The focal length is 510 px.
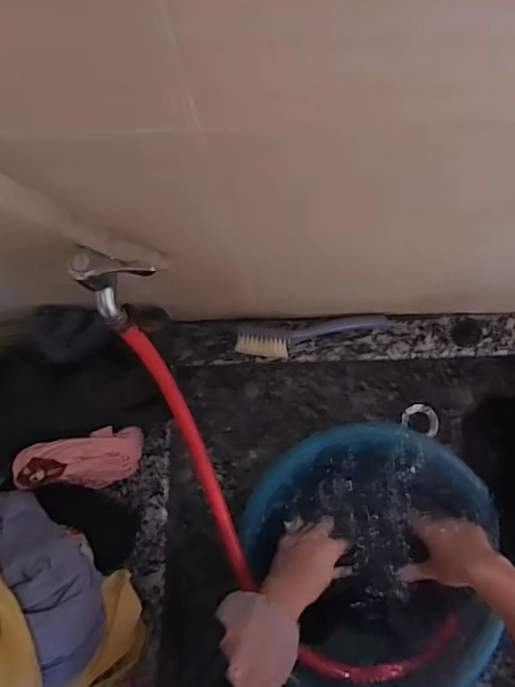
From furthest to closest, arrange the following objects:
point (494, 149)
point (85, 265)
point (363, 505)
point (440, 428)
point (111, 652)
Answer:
point (440, 428)
point (363, 505)
point (494, 149)
point (111, 652)
point (85, 265)

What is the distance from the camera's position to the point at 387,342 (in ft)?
2.20

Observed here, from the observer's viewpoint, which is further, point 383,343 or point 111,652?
point 383,343

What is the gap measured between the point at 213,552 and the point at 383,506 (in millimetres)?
259

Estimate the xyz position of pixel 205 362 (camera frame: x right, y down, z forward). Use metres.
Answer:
(-0.067, 0.026, 0.695)

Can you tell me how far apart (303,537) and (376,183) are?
1.531ft

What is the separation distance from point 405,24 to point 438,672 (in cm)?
81.6

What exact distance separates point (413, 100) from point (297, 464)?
0.49 meters

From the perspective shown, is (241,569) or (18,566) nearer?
(18,566)

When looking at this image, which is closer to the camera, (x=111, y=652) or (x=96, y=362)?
(x=111, y=652)

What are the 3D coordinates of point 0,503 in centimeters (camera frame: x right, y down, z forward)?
(-26.9, 16.9, 57.7)

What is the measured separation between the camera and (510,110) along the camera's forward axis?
0.59 meters

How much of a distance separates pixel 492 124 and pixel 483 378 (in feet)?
1.28

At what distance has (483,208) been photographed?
0.64 metres

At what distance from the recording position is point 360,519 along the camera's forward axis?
0.67 m

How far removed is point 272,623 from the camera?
1.660 feet

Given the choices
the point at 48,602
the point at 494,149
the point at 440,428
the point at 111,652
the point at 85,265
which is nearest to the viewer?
the point at 85,265

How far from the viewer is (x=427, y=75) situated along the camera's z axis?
58.5 cm

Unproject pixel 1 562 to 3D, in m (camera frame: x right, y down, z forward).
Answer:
(-0.230, 0.199, 0.495)

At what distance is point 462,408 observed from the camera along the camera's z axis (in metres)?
0.79

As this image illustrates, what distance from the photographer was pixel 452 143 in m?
0.62

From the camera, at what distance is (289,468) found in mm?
698

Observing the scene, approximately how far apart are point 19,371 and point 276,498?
0.35 m
